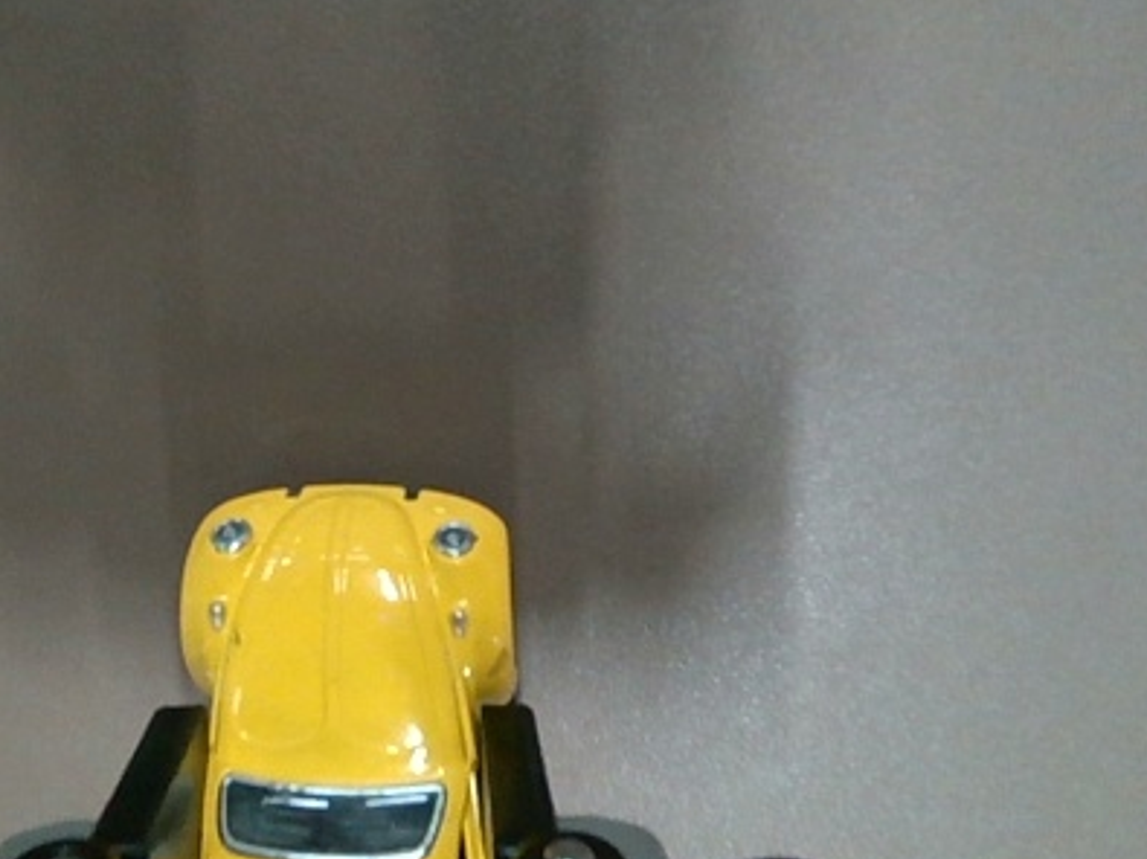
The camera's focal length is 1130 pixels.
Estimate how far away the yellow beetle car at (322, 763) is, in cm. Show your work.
Physical size ≈ 3.4 cm
Opposite edges: (207, 763), (480, 763)
Size in pixels = 480 - 207 = 273 px
Depth = focal length · physical size / size in pixels = 1130 · 3.4 / 273 = 14.1 cm
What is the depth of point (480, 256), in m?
0.159
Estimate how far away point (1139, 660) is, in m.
0.157
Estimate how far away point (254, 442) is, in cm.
16.6
